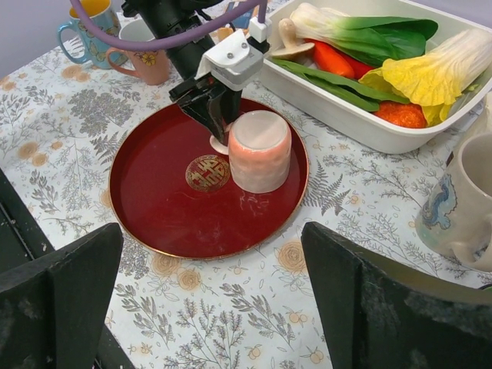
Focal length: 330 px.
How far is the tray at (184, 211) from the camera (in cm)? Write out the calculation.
Actual size ≈ 29.4 cm
Edge pixels: (111, 169), (300, 203)
Apparent size = √((300 - 111)² + (203 - 169)²) = 192 px
Distance = focal length × actual size / apparent size = 330 × 29.4 / 192 = 50.5 cm
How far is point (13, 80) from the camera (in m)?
0.732
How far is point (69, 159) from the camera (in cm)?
58.1
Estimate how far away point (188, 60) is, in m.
0.384
